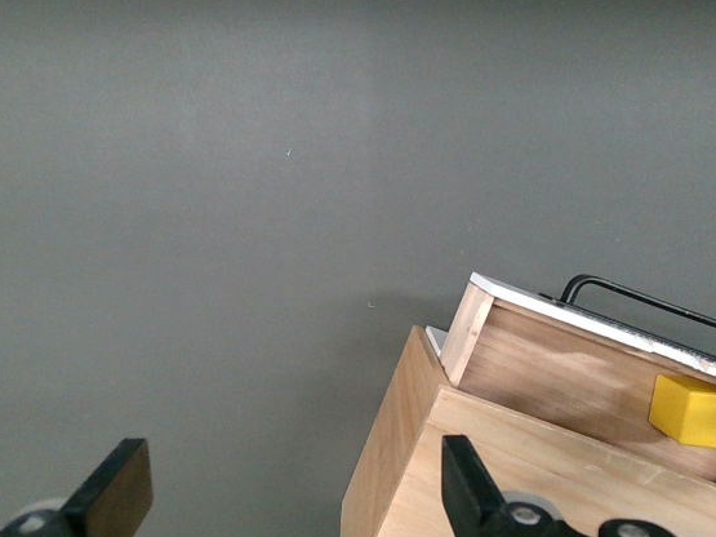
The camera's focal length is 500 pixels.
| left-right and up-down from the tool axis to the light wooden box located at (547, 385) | right: 212 mm, down: 61 mm |
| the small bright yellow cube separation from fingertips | 383 mm |
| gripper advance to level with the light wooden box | 293 mm |
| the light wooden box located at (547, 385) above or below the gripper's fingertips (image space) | above |
